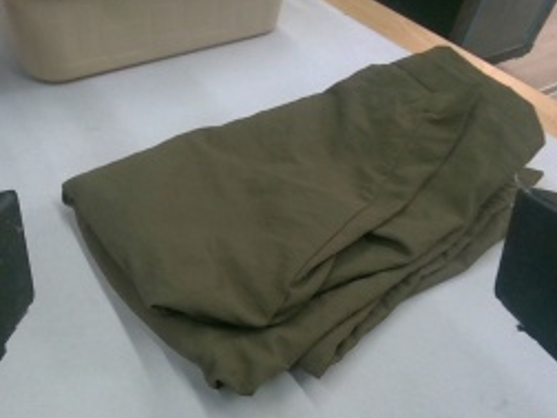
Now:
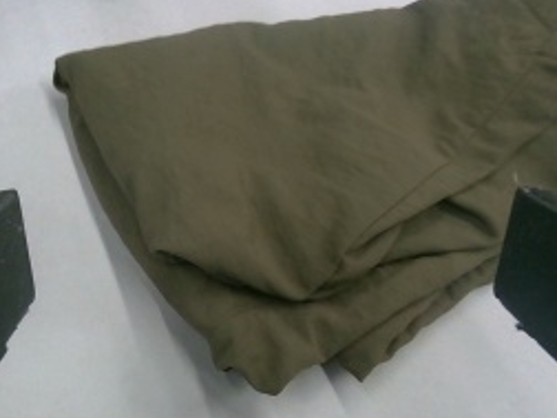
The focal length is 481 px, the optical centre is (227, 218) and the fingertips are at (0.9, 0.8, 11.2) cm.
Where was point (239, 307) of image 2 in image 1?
[219, 338]
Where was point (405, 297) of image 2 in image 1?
[343, 311]
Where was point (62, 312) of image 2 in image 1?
[92, 366]
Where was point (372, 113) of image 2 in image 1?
[305, 179]
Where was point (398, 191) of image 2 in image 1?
[326, 234]
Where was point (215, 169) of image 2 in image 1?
[188, 242]
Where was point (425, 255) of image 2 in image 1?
[358, 278]
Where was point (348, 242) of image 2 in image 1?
[290, 277]
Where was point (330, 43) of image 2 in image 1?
[267, 131]
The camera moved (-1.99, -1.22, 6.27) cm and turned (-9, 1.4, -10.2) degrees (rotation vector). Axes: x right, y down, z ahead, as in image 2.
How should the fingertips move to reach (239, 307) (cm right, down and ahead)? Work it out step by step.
Match in image 1: (219, 338)
Lens distortion: small
Corrected for the turn = (219, 338) rotated by (9, -1.4, 10.2) degrees = (194, 256)
Disparity in y = 256 - 307 = -51 px
Pixels from centre = 256 - 218 = 38 px
Depth = (focal length · move down - pixels from centre · move ahead) / disparity = (481 · (-1.22) - 38 · 6.27) / (-51) = (-586.82 - 238.26) / (-51) = -825.08 / (-51) = 16.2 cm
Right of the camera = (x - centre x) · depth / focal length = (239 - 227) · 16.2 / 481 = 0.4 cm
Down from the camera = (y - centre y) · depth / focal length = (307 - 218) · 16.2 / 481 = 3.0 cm
Offset = (right, down, depth) - fingertips = (0.4, 3.0, 16.2) - (0.9, 0.8, 11.2) = (-0.5, 2.2, 5.0) cm
Would closing now pinch that exact spot? no
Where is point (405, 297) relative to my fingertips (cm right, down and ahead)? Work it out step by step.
Match in image 1: (343, 311)
Lens distortion: small
Corrected for the turn = (343, 311) rotated by (9, -1.4, 10.2) degrees = (317, 252)
Disparity in x = 317 - 405 = -88 px
Pixels from centre = 317 - 227 = 90 px
Depth = (focal length · move right - pixels from centre · move ahead) / disparity = (481 · (-1.99) - 90 · 6.27) / (-88) = (-957.19 - 564.3) / (-88) = -1521.49 / (-88) = 17.3 cm
Right of the camera = (x - centre x) · depth / focal length = (405 - 227) · 17.3 / 481 = 6.4 cm
Down from the camera = (y - centre y) · depth / focal length = (297 - 218) · 17.3 / 481 = 2.8 cm
Offset = (right, down, depth) - fingertips = (6.4, 2.8, 17.3) - (0.9, 0.8, 11.2) = (5.5, 2.0, 6.1) cm
Would closing now pinch that exact spot? no
